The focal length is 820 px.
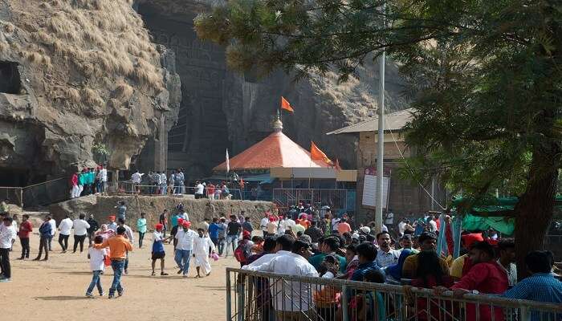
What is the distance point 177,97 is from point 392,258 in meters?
32.7

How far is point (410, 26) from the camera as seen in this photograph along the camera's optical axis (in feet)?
24.8

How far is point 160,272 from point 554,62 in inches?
658

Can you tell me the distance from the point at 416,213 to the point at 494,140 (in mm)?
30139

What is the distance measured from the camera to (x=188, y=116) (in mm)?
50406

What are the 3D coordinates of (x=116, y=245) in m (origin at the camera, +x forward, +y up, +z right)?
(15.95, -1.66, -3.21)

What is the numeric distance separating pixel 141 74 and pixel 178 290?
74.8 feet

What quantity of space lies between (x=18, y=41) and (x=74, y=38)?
9.70ft

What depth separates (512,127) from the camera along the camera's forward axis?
21.1ft

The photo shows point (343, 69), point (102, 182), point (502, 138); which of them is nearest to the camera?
point (502, 138)

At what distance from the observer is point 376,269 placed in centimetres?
781

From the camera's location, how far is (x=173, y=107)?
143 feet

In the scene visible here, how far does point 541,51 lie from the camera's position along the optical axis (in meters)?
6.60

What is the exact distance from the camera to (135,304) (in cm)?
1522

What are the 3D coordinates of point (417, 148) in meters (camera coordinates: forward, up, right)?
(7.93, 0.12, 1.32)

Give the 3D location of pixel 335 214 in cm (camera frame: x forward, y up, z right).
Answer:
(3816, -252, 256)

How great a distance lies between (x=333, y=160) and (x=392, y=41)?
38569 millimetres

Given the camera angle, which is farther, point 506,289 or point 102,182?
point 102,182

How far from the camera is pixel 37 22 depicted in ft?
119

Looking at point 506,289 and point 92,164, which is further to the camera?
point 92,164

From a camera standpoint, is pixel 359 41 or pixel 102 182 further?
pixel 102 182

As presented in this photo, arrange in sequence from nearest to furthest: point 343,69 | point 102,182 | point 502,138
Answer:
point 502,138
point 343,69
point 102,182

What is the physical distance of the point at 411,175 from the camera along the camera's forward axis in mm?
7930
